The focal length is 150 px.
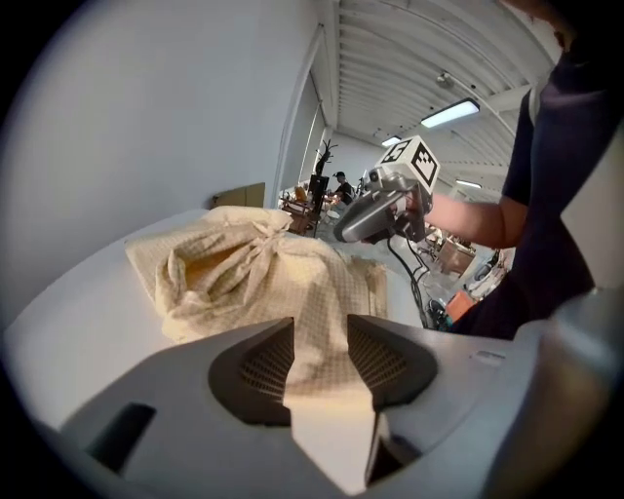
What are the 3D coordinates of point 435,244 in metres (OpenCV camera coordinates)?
(3.209, -0.093, 3.340)

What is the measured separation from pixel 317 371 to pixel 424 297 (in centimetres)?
264.2

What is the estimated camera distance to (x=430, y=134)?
2.294 meters

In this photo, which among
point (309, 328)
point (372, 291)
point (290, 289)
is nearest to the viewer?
point (309, 328)

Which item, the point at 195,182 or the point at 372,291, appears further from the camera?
the point at 195,182

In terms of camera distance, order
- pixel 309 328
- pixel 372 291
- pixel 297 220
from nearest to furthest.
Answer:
pixel 309 328
pixel 372 291
pixel 297 220

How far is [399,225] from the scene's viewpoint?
22.3 centimetres

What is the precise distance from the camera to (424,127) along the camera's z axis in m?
2.134

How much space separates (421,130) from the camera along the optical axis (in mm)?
2296

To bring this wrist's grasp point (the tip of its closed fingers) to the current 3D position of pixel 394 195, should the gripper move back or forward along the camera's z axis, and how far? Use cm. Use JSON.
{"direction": "forward", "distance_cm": 6.9}

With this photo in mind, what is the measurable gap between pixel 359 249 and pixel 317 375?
2.849 metres

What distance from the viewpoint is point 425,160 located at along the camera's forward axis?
0.163 meters

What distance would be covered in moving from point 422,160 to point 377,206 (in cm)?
9.7

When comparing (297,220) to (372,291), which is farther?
(297,220)

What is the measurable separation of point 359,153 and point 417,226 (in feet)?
14.953

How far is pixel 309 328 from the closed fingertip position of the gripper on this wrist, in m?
0.050

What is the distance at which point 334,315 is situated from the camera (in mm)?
163

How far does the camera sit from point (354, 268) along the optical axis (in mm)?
242

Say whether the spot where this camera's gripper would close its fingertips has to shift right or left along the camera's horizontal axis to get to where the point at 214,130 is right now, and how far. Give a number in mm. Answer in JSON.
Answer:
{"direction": "left", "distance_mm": 441}

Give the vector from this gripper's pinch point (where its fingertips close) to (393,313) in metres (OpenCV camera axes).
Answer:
(0.112, 0.049, 0.093)

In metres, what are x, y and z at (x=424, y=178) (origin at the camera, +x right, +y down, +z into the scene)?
(0.149, -0.095, 0.165)

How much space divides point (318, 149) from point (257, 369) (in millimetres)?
4489

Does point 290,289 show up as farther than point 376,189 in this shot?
No

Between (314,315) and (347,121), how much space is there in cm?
481.2

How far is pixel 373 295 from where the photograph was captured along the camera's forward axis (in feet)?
0.674

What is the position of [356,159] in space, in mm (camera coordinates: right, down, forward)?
(1150, -2531, 3774)

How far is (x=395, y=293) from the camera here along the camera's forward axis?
244 mm
